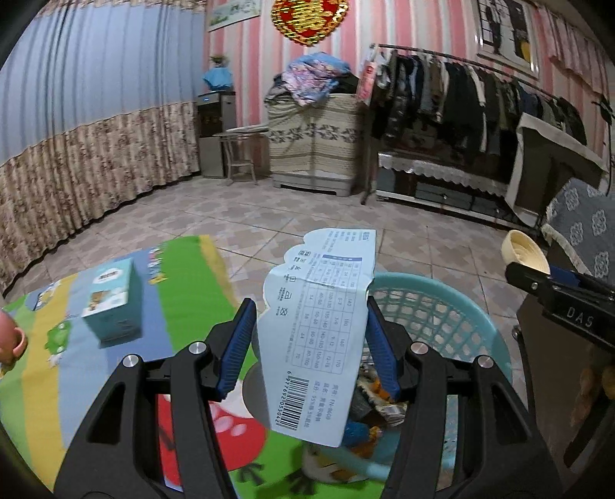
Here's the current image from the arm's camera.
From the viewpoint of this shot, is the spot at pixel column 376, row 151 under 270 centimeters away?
Yes.
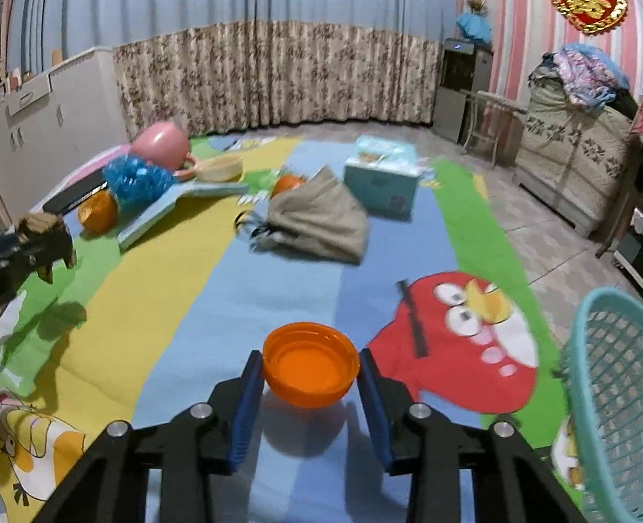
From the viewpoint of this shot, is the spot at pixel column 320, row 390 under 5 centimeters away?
No.
